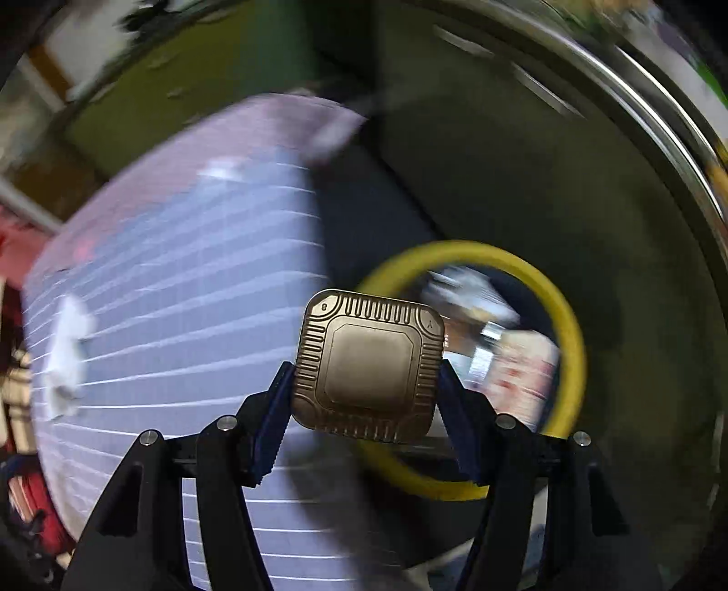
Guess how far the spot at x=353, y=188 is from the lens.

~105.0 centimetres

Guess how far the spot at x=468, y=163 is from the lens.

~53.0 centimetres

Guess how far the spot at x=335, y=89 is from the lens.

~95.6 centimetres

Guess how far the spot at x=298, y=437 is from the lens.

~16.8 centimetres

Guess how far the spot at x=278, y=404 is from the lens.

~8.9 centimetres

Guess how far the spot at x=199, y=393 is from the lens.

~18.0 centimetres

